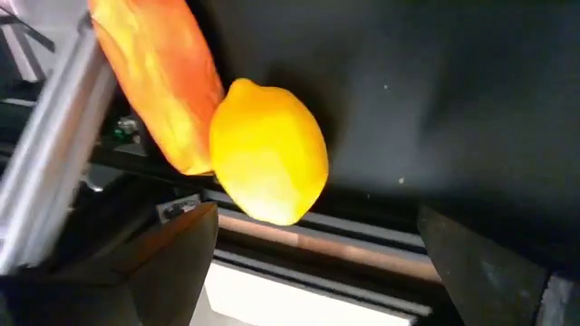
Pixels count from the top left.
**Asked to hand over the right-hand one of the two as seen in the picture, which would you give, the lemon or the orange pepper at x=159, y=86?**
The lemon

**To shift a digital zoom from framing the orange pepper at x=159, y=86 to framing the lemon, which horizontal direction must the view pan in the image, left or right?**
Right

